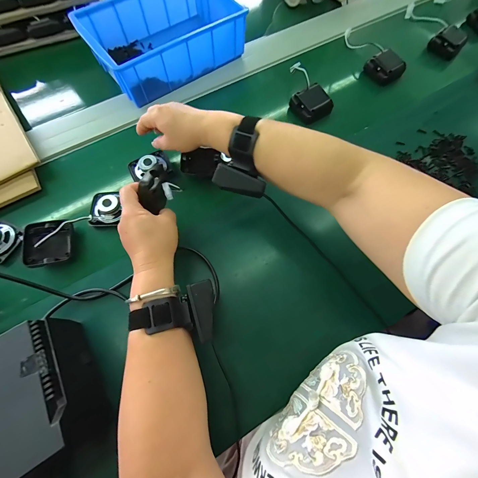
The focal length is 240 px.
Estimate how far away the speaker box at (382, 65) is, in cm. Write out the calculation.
Edge pixels: (371, 80), (397, 54)
Real span ≈ 7.8 cm
Span in pixels = √((397 − 371)² + (80 − 54)²) = 37 px
Depth = focal length × real span / span in pixels = 240 × 7.8 / 37 = 50.6 cm
